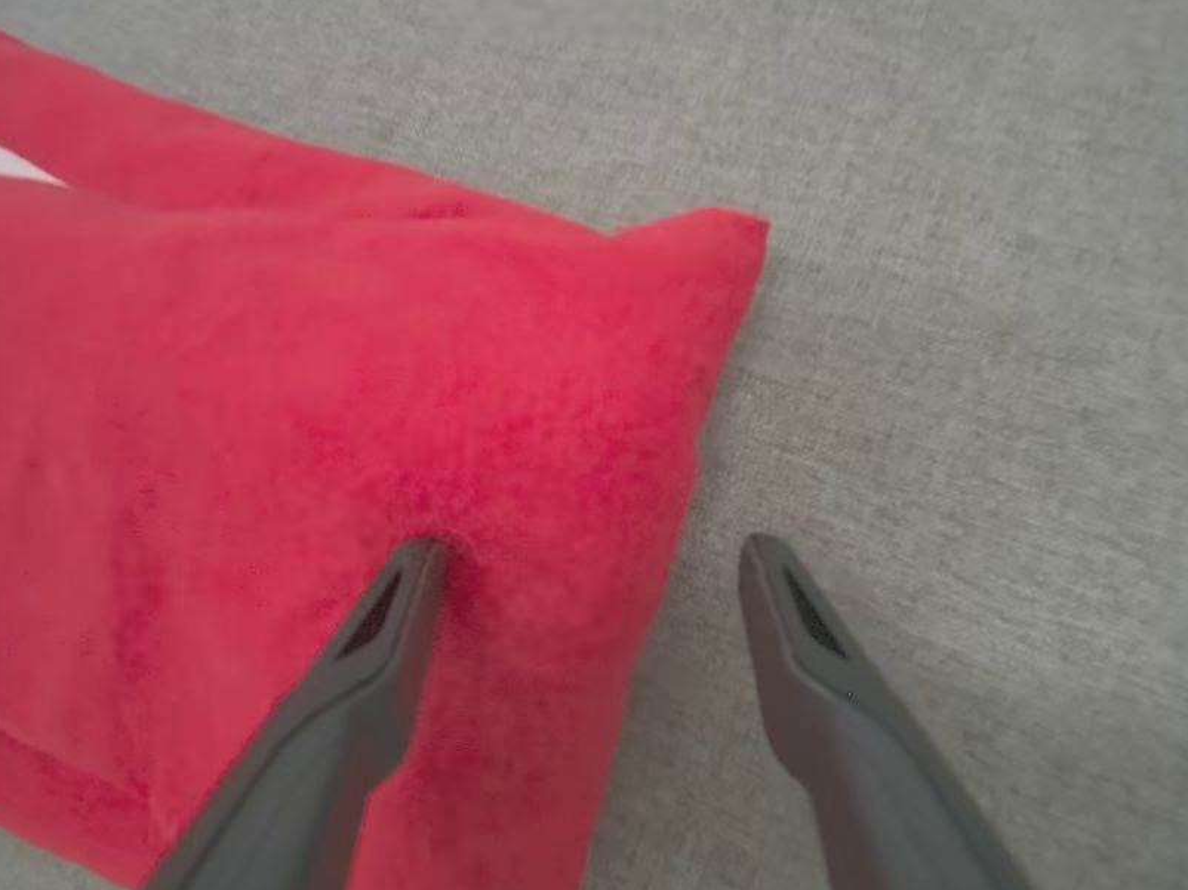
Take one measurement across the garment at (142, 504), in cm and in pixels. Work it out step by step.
Physical span ≈ 15.4 cm
Edge pixels: (58, 851), (235, 125)
Span in the image = sqrt((235 - 58)^2 + (851 - 125)^2) = 747 px
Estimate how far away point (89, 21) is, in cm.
20.0
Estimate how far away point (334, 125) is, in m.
0.170
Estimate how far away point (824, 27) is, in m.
0.153
